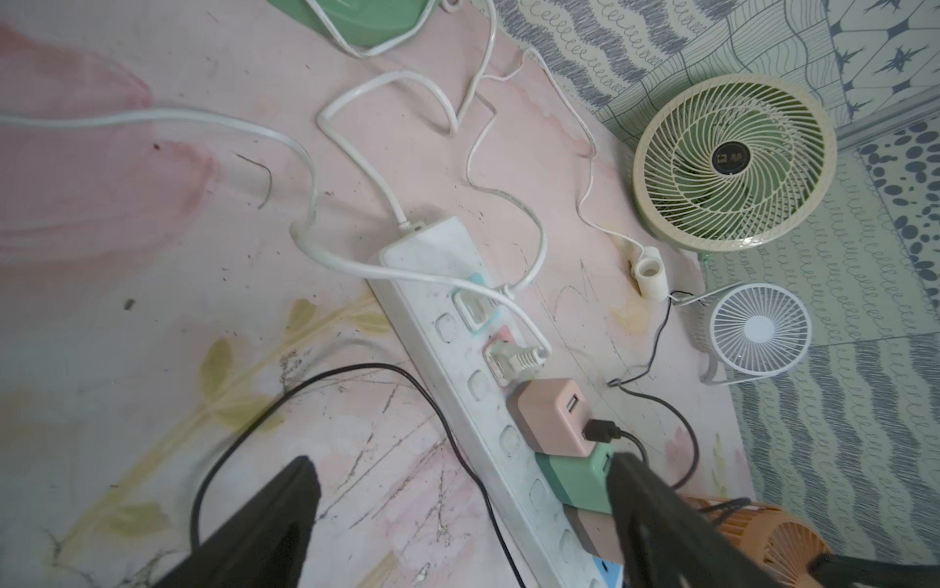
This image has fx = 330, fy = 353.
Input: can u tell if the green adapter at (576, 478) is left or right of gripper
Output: Right
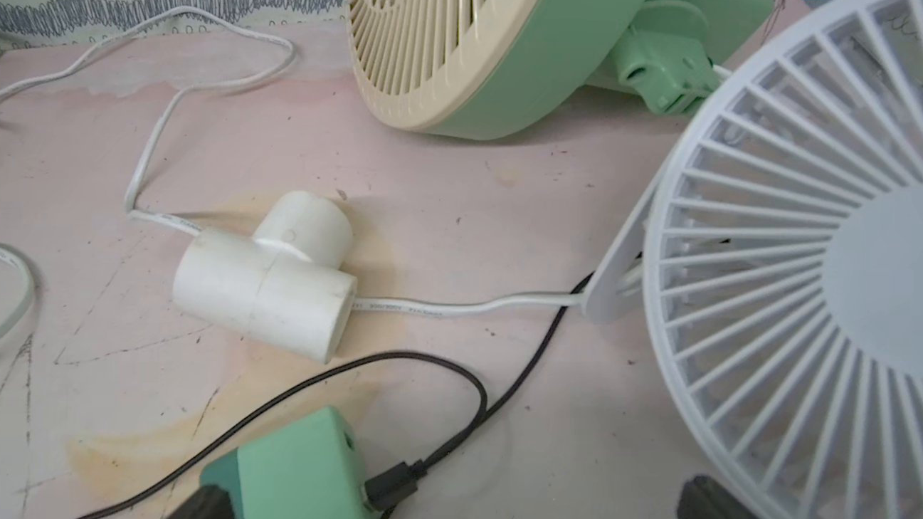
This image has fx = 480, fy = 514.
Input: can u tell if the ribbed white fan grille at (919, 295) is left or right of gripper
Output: Right
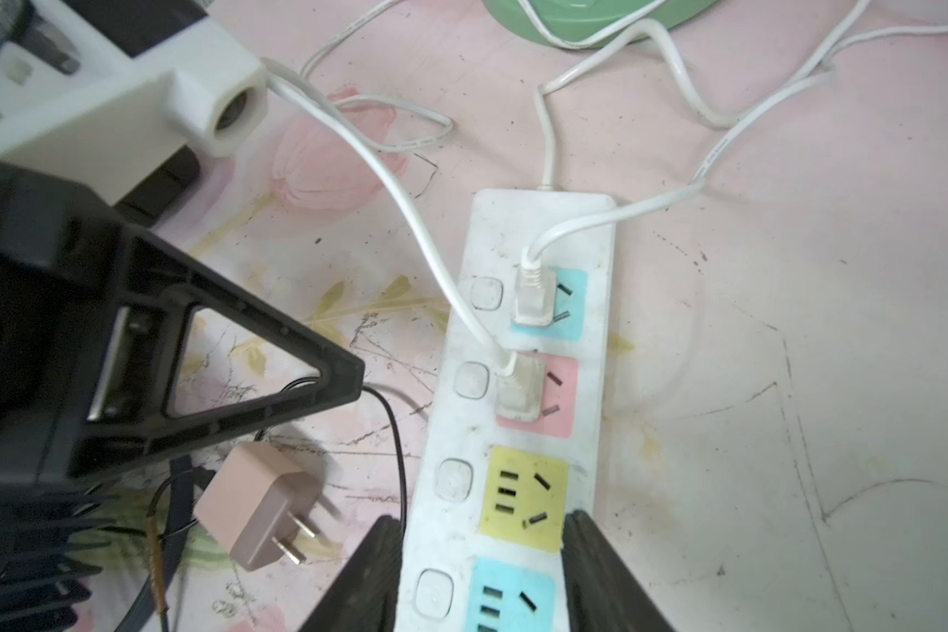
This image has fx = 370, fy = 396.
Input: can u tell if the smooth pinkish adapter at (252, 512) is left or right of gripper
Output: Left
